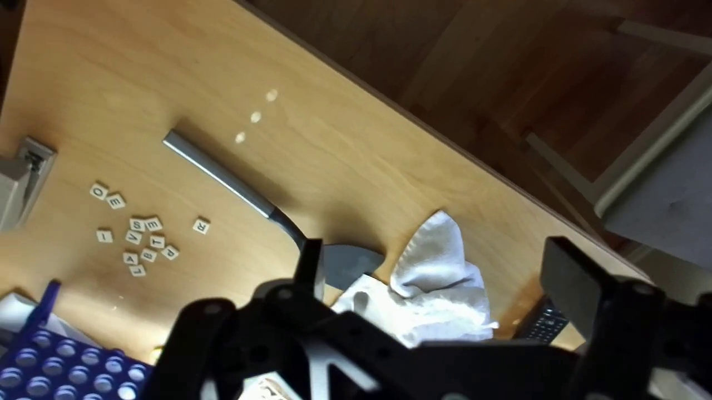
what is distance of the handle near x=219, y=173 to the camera 20.1 inches.
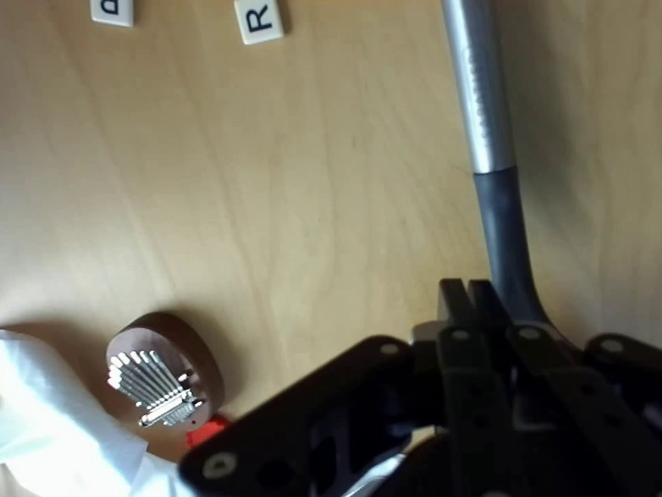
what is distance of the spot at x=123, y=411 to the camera 12.5 inches.
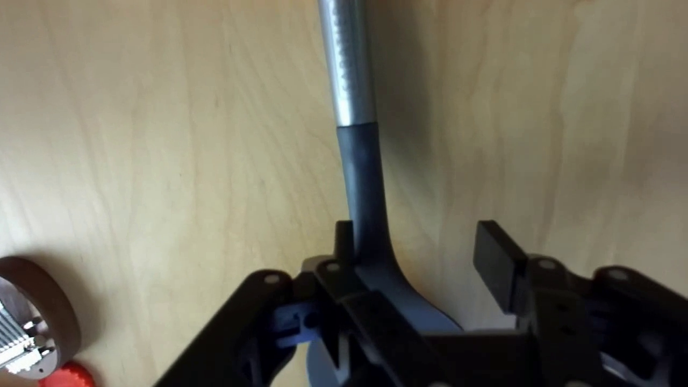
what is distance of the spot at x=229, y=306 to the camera 4.1 inches.
